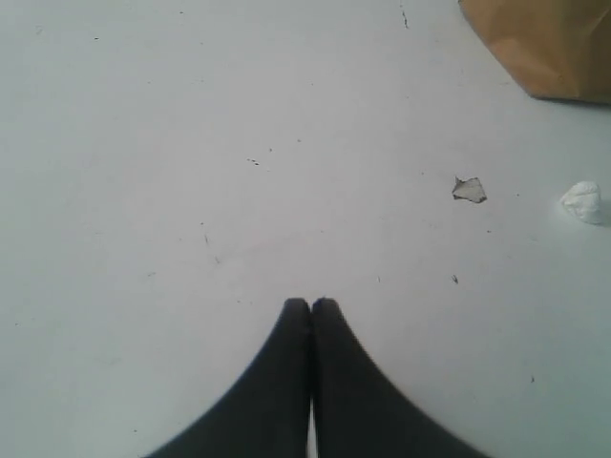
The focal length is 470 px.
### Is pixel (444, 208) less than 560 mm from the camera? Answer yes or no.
yes

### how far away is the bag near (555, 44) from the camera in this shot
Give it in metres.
Looks like 0.337 m.

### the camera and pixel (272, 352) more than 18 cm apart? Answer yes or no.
no

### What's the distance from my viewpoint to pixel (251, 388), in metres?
I'd say 0.077 m.

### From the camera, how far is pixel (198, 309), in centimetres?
Estimated at 24.1 cm.

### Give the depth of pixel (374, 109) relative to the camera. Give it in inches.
Roughly 13.8 in.

